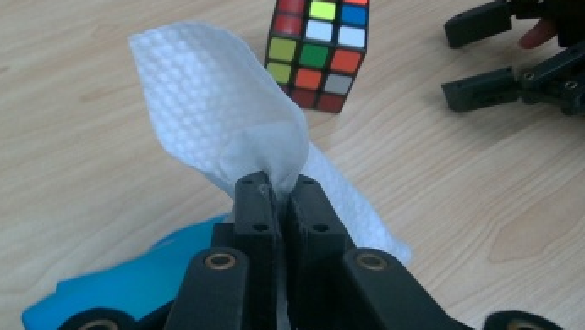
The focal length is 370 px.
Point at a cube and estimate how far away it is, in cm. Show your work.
Pixel: (315, 51)
Opposite edges: (268, 46), (366, 51)
Apparent size = sqrt((366 - 268)^2 + (51 - 46)^2) = 98 px
True size: about 5.5 cm
Distance from the camera = focal length * true size / apparent size = 370 * 5.5 / 98 = 20.8 cm
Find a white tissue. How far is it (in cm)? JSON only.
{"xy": [229, 121], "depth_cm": 12.5}
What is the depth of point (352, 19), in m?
0.211
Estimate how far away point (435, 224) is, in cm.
21.8
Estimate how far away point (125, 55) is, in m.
0.269
